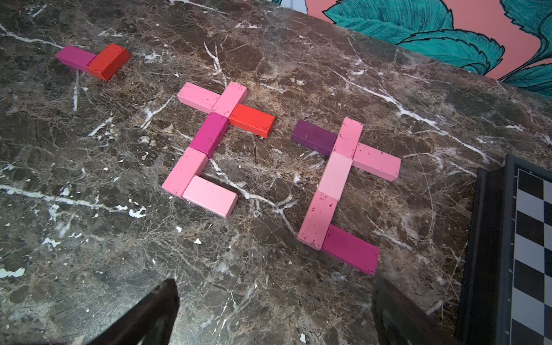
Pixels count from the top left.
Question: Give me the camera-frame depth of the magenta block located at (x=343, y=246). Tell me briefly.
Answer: 219 millimetres, roughly.

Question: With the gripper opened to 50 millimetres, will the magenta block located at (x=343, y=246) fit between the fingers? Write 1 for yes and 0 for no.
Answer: 1

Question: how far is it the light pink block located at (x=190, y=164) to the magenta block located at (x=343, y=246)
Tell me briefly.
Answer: 209 millimetres or so.

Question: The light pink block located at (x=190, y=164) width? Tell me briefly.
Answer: Approximately 28 millimetres.

